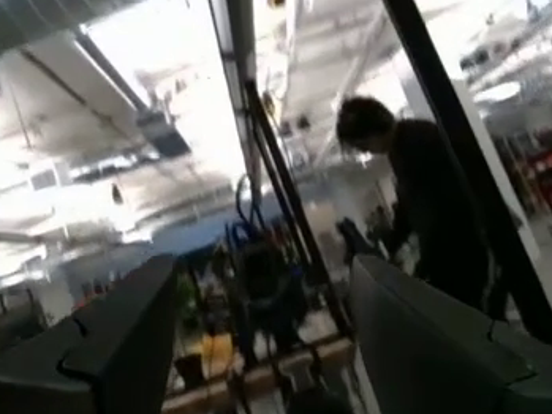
lens-to-spot at x=187, y=378 distance: 208 cm.
camera-nearest of the spot at x=59, y=282 and the spot at x=470, y=394: The spot at x=470, y=394.
direct distance the spot at x=358, y=32–the spot at x=470, y=394: 548 cm.
the spot at x=313, y=24 depth from viewpoint: 476 cm.
the spot at x=187, y=378 / the spot at x=59, y=282 distance: 391 cm.
